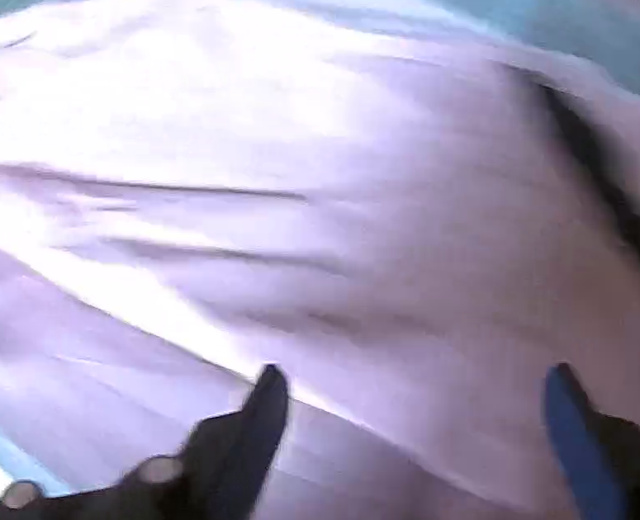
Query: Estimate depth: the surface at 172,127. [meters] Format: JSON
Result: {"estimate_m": 0.240}
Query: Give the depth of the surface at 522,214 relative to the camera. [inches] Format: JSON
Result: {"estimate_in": 8.1}
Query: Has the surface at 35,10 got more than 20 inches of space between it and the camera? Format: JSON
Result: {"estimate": false}
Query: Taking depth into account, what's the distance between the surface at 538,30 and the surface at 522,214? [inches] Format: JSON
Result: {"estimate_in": 9.3}
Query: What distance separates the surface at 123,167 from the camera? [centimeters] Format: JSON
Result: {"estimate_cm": 22.7}
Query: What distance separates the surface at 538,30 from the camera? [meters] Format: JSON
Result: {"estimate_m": 0.352}
